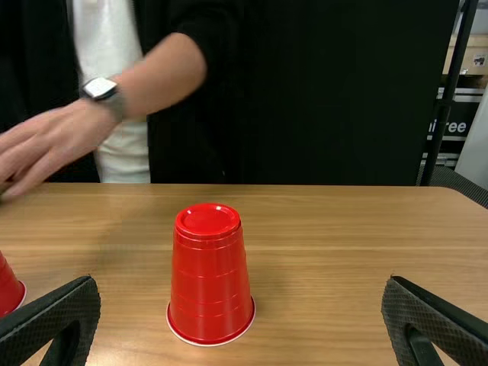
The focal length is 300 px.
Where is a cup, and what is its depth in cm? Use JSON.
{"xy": [210, 274], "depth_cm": 26.8}
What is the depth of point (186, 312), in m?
0.283
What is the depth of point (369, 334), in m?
0.297
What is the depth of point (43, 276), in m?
0.371
